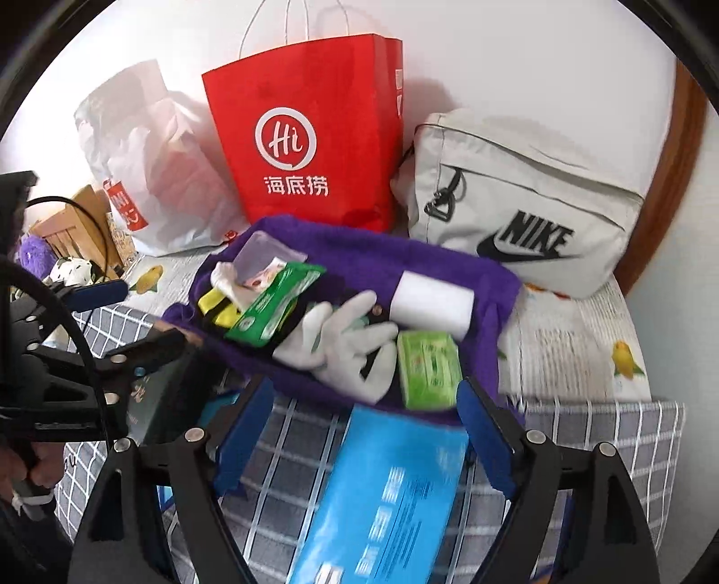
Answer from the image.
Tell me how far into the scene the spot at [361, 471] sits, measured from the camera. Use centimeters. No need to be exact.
around 16 cm
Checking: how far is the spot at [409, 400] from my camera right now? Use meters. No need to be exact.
around 0.22 m
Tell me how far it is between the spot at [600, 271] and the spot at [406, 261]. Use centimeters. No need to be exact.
around 27 cm
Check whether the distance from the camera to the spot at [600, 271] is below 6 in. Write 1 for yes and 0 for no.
0
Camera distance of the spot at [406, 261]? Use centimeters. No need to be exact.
around 33 cm
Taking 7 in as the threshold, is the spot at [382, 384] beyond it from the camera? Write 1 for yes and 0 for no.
1
